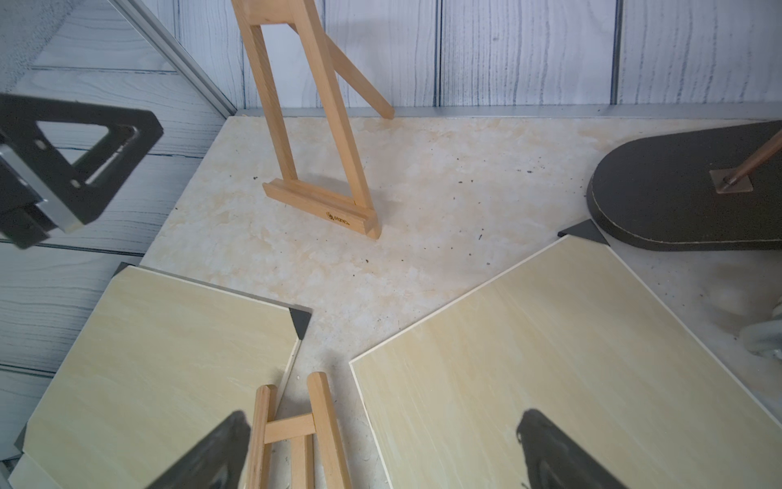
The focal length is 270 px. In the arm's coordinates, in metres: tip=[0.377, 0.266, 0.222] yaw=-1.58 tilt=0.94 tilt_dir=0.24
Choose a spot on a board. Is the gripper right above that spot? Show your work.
Board: pixel (563, 340)
Where the gripper would land: (454, 402)
Error right in the picture ~ 0.108 m
Error up in the picture ~ 0.051 m
Picture right, in the arm's axes = (cos(yaw), sin(yaw)) = (cos(-1.58), sin(-1.58)) = (-0.009, -1.000)
Picture up, in the arm's axes = (-sin(yaw), cos(yaw)) = (1.000, -0.009)
Move = error right * picture right + error up * picture up = 0.108 * (-0.009, -1.000) + 0.051 * (1.000, -0.009) = (0.050, -0.108) m
Goal = tip + move = (0.377, 0.266) + (0.050, -0.108) = (0.427, 0.158) m
Distance to move = sqrt(0.050**2 + (-0.108)**2) = 0.119 m
Lined up (within 0.02 m)? 0.119 >= 0.02, so no
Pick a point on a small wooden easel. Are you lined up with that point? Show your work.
Small wooden easel: pixel (297, 428)
Where the gripper would land: (454, 402)
Error right in the picture ~ -0.160 m
Error up in the picture ~ -0.024 m
Picture right, in the arm's axes = (cos(yaw), sin(yaw)) = (cos(-1.58), sin(-1.58)) = (-0.009, -1.000)
Picture up, in the arm's axes = (-sin(yaw), cos(yaw)) = (1.000, -0.009)
Move = error right * picture right + error up * picture up = -0.160 * (-0.009, -1.000) + (-0.024) * (1.000, -0.009) = (-0.023, 0.160) m
Goal = tip + move = (0.377, 0.266) + (-0.023, 0.160) = (0.354, 0.426) m
Distance to move = sqrt((-0.023)**2 + 0.160**2) = 0.162 m
Lined up (within 0.02 m)? 0.162 >= 0.02, so no
